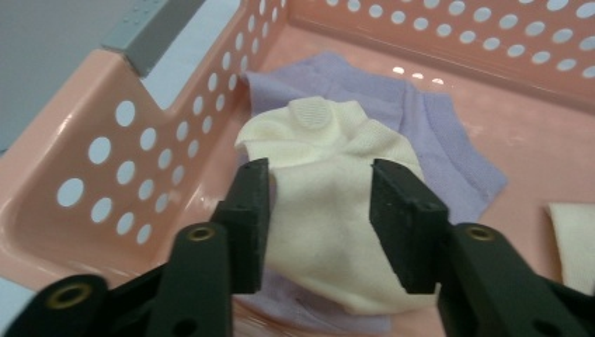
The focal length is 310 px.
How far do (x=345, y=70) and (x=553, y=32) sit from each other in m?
0.118

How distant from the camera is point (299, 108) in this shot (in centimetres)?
14.6

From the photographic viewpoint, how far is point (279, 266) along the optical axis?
122mm

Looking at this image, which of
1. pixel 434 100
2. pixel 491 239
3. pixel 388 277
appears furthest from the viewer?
pixel 434 100

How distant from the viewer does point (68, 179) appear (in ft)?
0.288

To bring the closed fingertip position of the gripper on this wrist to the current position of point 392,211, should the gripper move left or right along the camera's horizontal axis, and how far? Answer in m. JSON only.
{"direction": "right", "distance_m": 0.017}

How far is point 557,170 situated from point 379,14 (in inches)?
5.60

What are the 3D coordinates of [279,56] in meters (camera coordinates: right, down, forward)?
(-0.011, -0.075, 0.204)

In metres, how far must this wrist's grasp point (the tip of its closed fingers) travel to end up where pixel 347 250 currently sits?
0.028

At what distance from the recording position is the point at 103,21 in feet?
0.632

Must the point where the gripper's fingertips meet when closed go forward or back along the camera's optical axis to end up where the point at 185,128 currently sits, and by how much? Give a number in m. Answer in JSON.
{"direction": "forward", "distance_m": 0.025}

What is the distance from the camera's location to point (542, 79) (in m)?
0.195

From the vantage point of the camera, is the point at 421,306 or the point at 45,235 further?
the point at 421,306

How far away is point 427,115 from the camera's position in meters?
0.182

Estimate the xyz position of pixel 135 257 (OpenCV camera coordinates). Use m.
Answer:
(-0.068, 0.038, 0.128)

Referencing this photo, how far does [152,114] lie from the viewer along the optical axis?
114 millimetres

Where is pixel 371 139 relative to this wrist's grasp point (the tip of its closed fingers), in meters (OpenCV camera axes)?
(0.021, -0.018, 0.009)

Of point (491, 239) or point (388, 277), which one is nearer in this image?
point (491, 239)

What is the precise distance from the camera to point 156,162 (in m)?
0.124

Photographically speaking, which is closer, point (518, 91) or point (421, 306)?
point (421, 306)

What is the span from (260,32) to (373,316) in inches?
6.39

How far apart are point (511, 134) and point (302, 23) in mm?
155

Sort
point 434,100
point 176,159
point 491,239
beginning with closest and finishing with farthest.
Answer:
point 491,239 < point 176,159 < point 434,100

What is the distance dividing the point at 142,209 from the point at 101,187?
26mm

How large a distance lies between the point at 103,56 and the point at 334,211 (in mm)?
91

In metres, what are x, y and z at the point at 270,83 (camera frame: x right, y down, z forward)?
(-0.014, -0.045, 0.163)

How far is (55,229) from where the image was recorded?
86mm
